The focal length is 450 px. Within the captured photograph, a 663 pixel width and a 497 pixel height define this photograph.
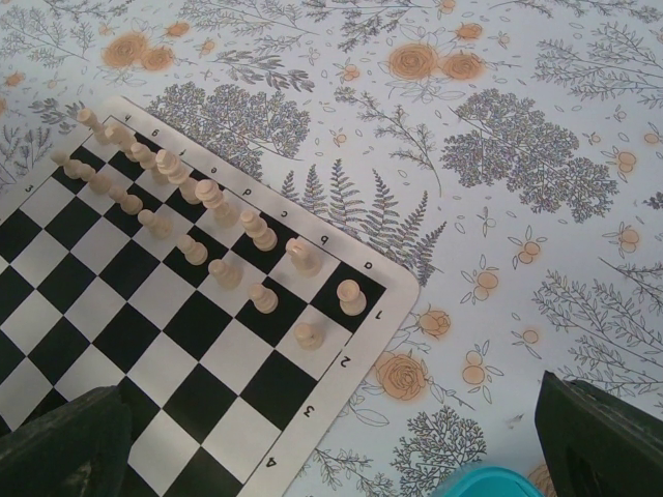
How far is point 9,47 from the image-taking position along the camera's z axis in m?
0.467

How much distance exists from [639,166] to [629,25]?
0.132 meters

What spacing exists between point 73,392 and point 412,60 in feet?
1.184

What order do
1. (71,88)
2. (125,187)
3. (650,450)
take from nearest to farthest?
(650,450) → (125,187) → (71,88)

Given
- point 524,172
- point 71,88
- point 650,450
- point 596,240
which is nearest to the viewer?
point 650,450

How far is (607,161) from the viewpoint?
307mm

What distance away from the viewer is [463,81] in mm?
355

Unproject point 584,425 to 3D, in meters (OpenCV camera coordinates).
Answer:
(0.048, 0.033, 0.083)

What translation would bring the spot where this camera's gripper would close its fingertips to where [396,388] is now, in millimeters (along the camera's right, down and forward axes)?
(37, 51, 175)

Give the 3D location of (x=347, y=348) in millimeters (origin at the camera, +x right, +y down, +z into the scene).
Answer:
(10, 64, 284)

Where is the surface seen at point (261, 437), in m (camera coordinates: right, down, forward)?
(-0.043, 0.116, 0.271)

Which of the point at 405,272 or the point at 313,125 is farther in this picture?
the point at 313,125

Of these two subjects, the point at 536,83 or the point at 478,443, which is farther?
the point at 536,83

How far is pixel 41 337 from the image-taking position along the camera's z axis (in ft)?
1.061

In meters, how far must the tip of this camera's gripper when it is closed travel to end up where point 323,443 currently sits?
0.189

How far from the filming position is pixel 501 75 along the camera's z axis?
0.351m

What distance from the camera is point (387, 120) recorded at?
351mm

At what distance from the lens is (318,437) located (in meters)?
0.266

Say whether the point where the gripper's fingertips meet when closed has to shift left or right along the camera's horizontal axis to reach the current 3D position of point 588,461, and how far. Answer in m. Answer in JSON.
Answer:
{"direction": "right", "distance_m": 0.046}

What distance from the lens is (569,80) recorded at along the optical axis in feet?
1.111

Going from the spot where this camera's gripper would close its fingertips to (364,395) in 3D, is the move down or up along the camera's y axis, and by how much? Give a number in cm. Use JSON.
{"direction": "down", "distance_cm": 5.5}

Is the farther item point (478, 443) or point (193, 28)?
point (193, 28)

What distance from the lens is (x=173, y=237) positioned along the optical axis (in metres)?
0.339

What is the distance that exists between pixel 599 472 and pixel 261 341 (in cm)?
23.7

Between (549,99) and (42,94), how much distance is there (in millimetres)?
456

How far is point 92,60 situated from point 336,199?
301 mm

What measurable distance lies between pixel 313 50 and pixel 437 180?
172 millimetres
